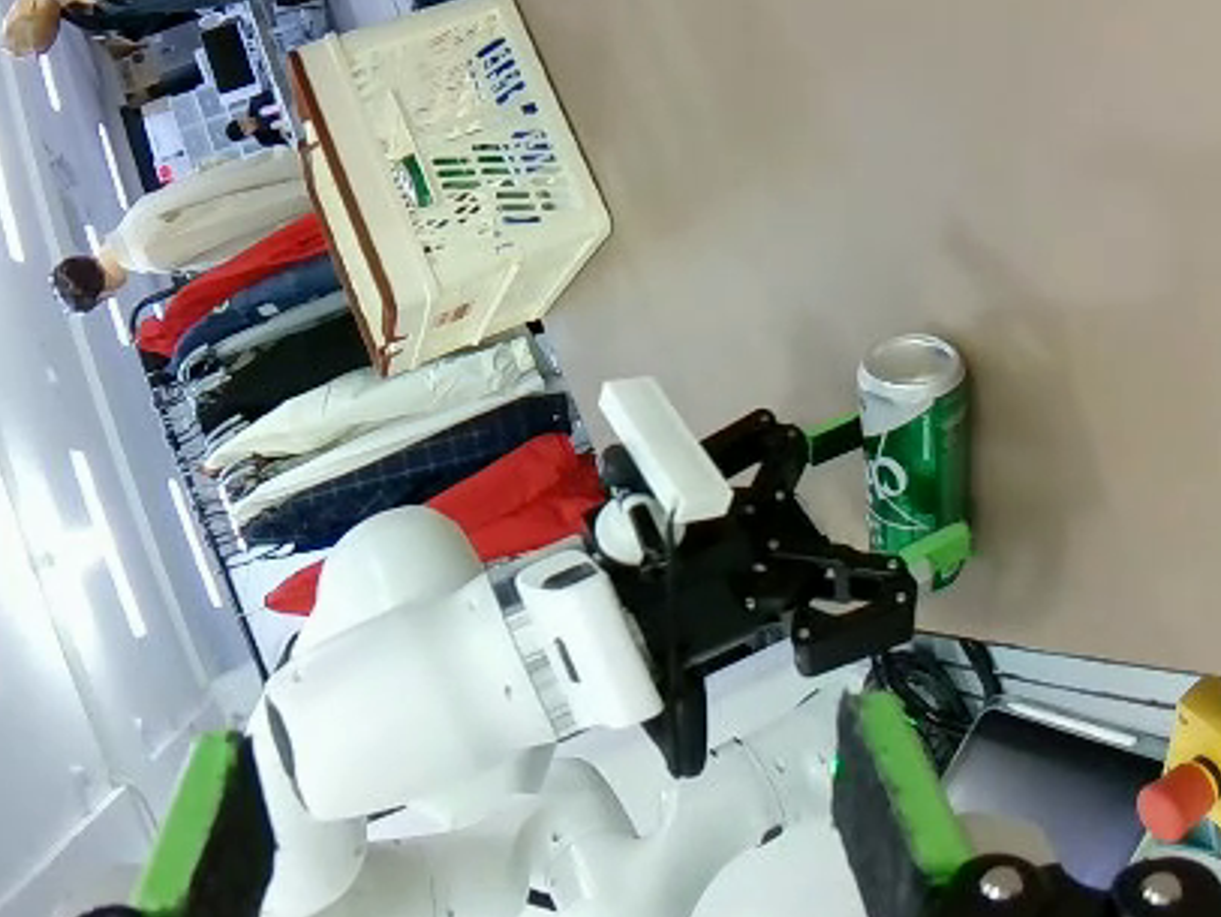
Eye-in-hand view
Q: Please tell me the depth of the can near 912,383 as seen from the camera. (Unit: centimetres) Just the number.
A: 48.6
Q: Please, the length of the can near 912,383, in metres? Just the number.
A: 0.107
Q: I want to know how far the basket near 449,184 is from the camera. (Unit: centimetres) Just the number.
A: 88.0
